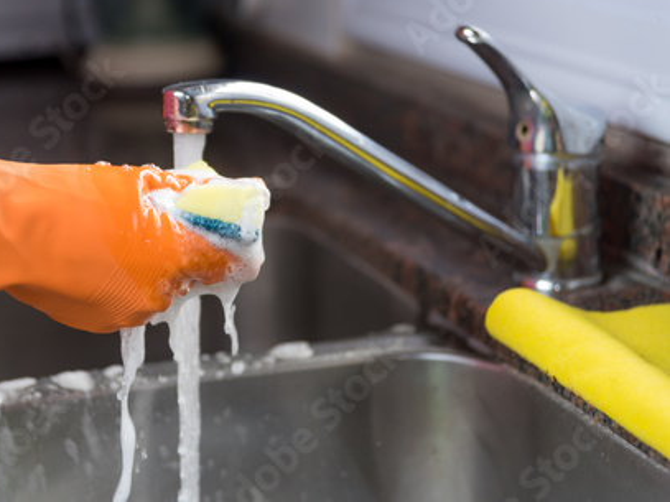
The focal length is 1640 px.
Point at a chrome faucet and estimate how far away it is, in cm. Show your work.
Pixel: (535, 142)
Edge pixels: (170, 86), (595, 208)
Span in pixels = √((595 − 170)² + (208 − 86)²) = 442 px
Physical span ≈ 25.2 cm
Depth = focal length × physical span ÷ span in pixels = 1640 × 25.2 ÷ 442 = 93.5 cm
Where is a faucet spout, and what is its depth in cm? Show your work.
Pixel: (341, 147)
Edge pixels: (167, 88), (545, 259)
Span in pixels = √((545 − 167)² + (259 − 88)²) = 415 px
Physical span ≈ 22.3 cm
Depth = focal length × physical span ÷ span in pixels = 1640 × 22.3 ÷ 415 = 88.1 cm
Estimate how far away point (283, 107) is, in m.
0.858
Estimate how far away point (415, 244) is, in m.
1.083
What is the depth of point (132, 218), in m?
0.714
